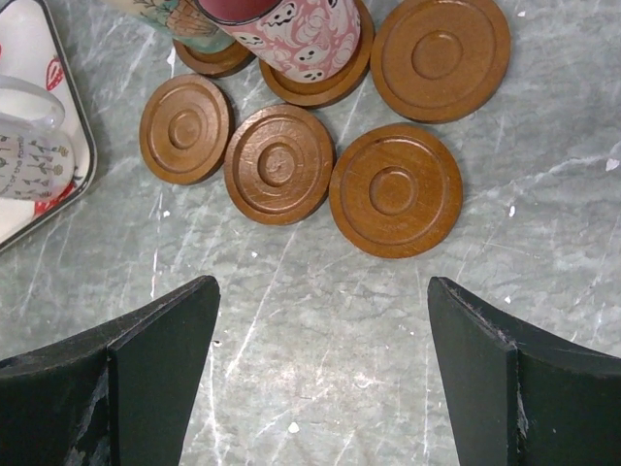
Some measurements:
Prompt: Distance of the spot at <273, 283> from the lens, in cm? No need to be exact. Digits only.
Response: 39

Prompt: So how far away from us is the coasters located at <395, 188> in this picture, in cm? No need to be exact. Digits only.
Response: 34

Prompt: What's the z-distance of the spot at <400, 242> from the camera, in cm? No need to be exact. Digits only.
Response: 34

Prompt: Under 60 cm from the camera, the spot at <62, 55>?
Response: Yes.

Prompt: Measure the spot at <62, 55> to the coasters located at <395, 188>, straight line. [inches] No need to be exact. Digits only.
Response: 16

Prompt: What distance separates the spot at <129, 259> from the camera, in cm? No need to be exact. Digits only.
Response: 46

